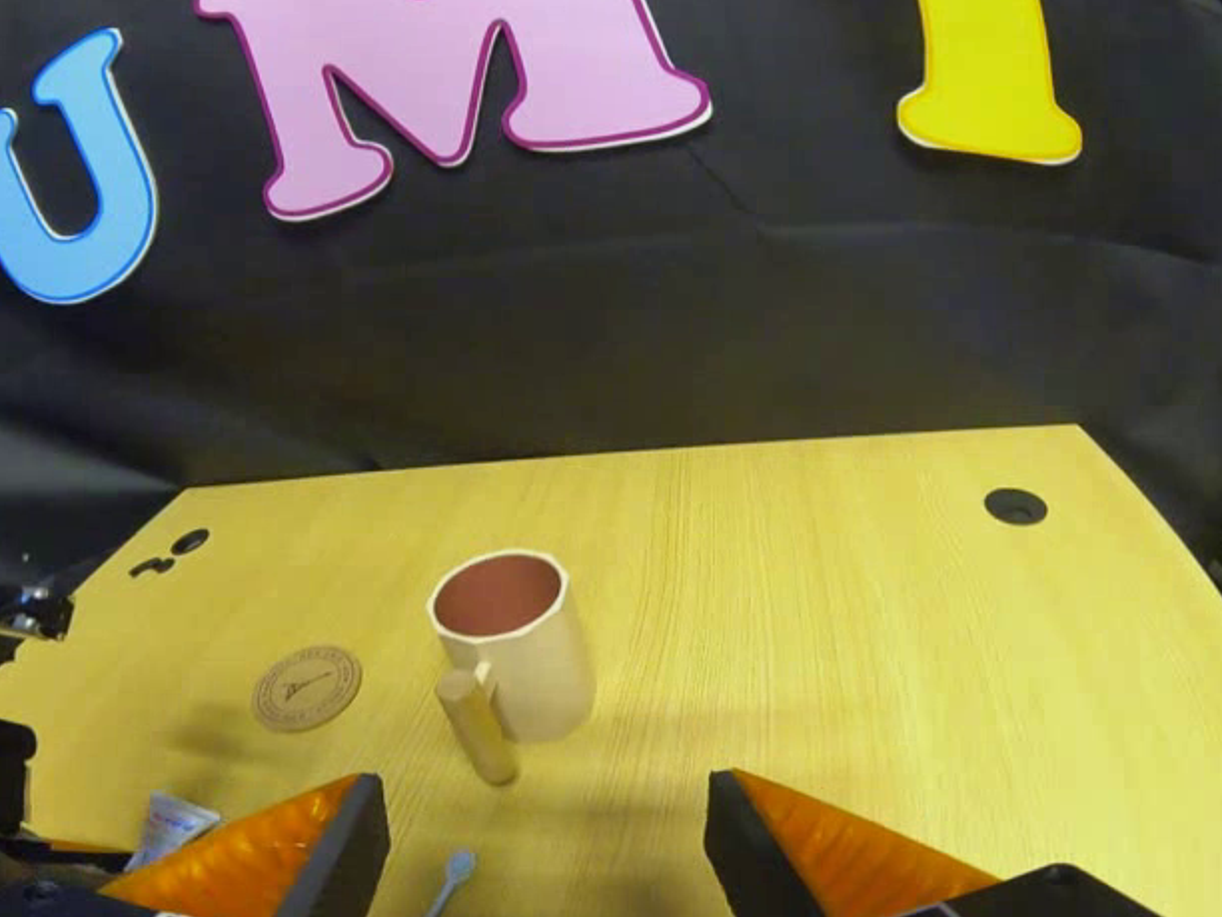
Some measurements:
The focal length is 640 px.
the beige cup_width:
7 cm
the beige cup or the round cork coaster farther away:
the round cork coaster
